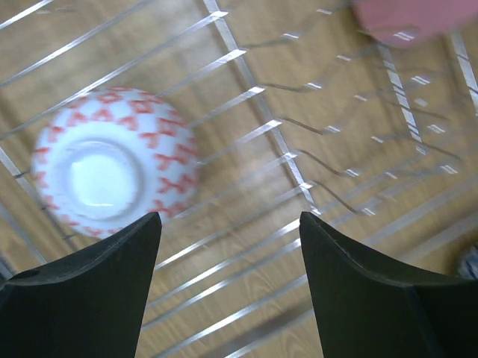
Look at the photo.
If the gripper were to line up with the pink-patterned bowl near (115, 159), would it shift left or right?
Options: left | right
Answer:
left
What's the camera depth reading for the pink-patterned bowl near (115, 159)?
Options: 0.62 metres | 0.17 metres | 0.09 metres | 0.33 metres
Answer:
0.17 metres
